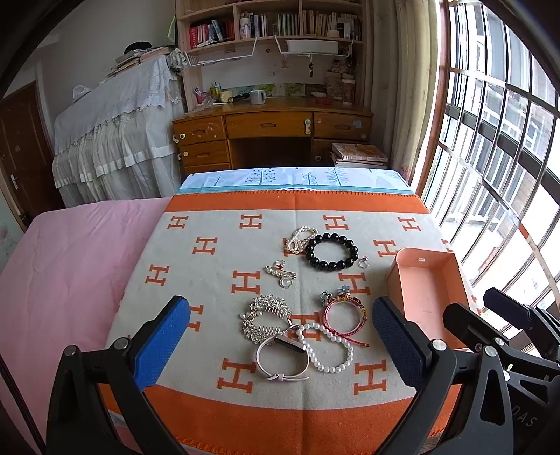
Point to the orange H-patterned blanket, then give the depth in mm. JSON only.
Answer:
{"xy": [217, 252], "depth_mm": 389}

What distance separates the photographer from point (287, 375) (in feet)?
0.765

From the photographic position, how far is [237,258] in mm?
377

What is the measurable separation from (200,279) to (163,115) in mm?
1298

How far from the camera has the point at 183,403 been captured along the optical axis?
0.199m

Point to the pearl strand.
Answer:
(327, 350)

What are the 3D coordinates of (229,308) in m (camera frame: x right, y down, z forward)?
(-0.075, 0.108, 0.307)

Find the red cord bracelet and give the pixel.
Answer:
(341, 313)

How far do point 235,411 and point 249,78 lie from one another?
5.924 ft

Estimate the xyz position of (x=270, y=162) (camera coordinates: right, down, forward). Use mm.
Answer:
(-59, -518, 1443)

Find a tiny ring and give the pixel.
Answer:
(363,261)

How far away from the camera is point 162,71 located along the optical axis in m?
0.930

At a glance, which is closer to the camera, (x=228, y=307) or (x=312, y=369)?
(x=312, y=369)

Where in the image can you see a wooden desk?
[273, 137]

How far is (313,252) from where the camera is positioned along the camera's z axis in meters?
0.366

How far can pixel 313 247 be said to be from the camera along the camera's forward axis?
1.229ft

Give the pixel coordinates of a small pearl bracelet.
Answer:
[299,238]

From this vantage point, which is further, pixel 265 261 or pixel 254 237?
pixel 254 237

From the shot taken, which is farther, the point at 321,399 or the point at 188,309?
the point at 321,399

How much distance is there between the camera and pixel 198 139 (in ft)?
3.807

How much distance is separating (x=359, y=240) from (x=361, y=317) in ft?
0.533

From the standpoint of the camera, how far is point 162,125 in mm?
1109

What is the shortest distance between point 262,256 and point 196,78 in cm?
157.6
